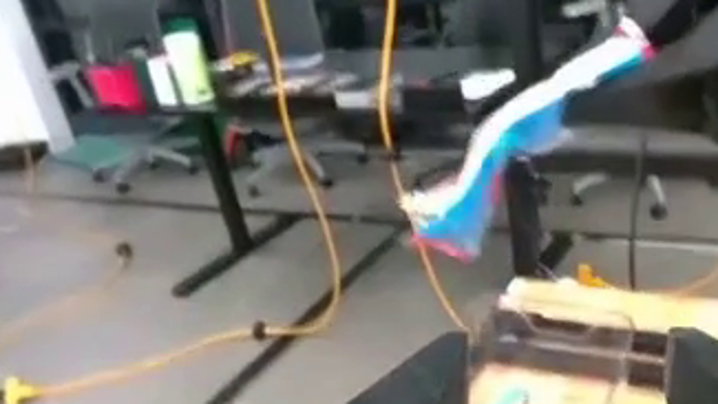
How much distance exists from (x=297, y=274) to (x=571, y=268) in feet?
3.725

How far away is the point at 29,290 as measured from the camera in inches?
135.29

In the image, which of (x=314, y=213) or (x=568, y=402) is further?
(x=314, y=213)

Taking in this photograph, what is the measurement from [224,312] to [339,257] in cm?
53.3

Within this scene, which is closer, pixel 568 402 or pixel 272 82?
pixel 568 402

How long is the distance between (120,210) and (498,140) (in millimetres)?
4214

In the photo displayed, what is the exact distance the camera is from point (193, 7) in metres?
4.308

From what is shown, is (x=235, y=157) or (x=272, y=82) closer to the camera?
(x=272, y=82)

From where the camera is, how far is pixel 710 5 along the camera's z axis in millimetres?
288

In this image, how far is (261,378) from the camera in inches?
94.48

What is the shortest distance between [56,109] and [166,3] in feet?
4.461

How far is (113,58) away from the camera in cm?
282.4

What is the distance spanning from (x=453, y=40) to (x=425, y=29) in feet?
1.943

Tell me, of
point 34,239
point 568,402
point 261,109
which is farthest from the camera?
point 34,239

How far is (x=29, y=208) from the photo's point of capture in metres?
4.514

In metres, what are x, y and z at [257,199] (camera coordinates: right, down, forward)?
(-0.513, -0.007, 3.918)

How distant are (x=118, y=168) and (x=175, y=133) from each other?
561 millimetres

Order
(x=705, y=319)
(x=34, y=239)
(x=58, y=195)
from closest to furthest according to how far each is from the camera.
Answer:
(x=705, y=319) < (x=34, y=239) < (x=58, y=195)

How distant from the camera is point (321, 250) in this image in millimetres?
3243

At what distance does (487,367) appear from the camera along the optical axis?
775 millimetres

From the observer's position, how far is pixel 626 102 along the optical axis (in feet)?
0.883

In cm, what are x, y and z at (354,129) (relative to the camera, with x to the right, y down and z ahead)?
(-0.4, -22.0, 222.7)

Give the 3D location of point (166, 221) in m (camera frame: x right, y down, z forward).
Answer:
(-0.973, 0.110, 3.946)
